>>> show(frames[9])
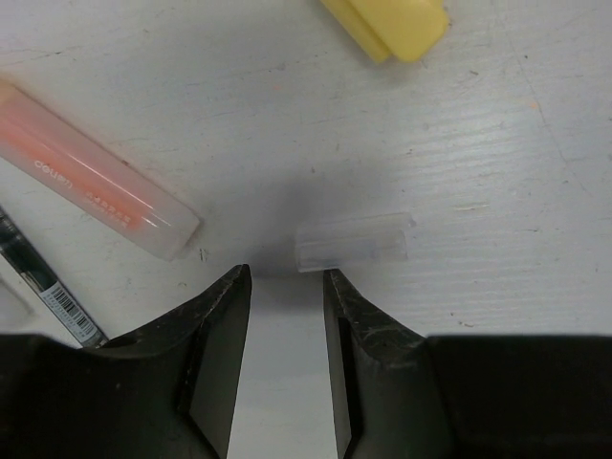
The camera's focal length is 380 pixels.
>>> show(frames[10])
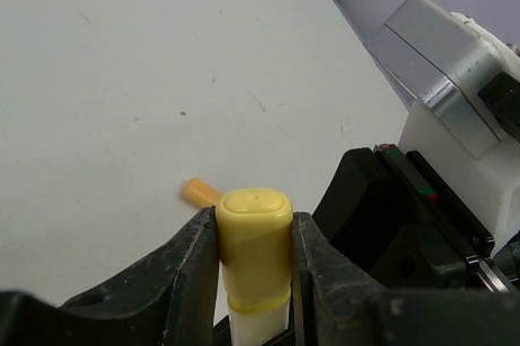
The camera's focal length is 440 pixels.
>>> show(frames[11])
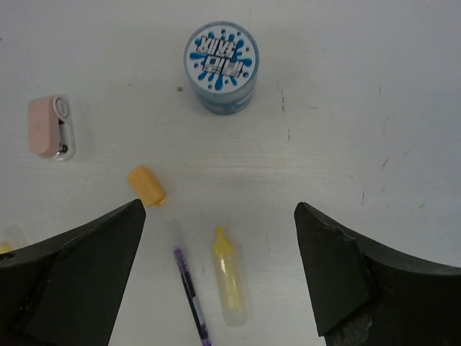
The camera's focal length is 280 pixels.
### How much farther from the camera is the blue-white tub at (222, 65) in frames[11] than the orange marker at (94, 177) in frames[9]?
10.7 cm

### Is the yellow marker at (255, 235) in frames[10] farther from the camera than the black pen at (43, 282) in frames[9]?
No

